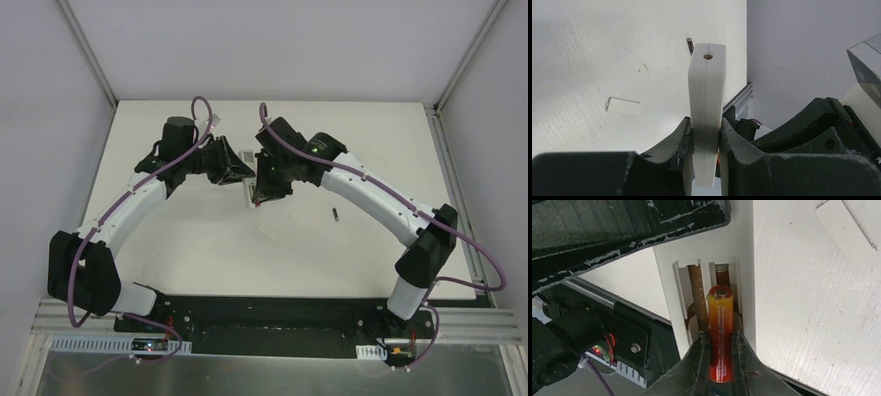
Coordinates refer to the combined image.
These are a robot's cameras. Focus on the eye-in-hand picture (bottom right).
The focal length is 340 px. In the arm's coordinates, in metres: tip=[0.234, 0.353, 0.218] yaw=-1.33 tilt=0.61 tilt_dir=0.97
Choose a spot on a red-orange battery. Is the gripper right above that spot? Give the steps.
Red-orange battery: at (720, 311)
Going straight down, the gripper lands at: (817, 232)
Gap right in the image ≈ 0.005 m (measured in the arm's xy plane; from this camera angle, the point appears left of the landing spot)
Gap up in the image ≈ 0.020 m (measured in the arm's xy plane; from this camera angle, the point appears below the landing spot)
Image right, in the arm's axes = (cos(yaw), sin(yaw)) = (cos(-1.33), sin(-1.33)) = (0.238, -0.971)
Image up, in the arm's axes = (-sin(yaw), cos(yaw)) = (0.971, 0.238)
Move = gap right × image right + gap up × image up = 0.005 × (0.238, -0.971) + 0.020 × (0.971, 0.238) = (0.021, 0.000) m
Target = tip + move = (0.234, 0.353) + (0.021, 0.000) = (0.255, 0.353) m
Distance to move = √(0.021² + 0.000²) = 0.021 m
Lined up (within 0.02 m)? 0.021 ≥ 0.02, so no
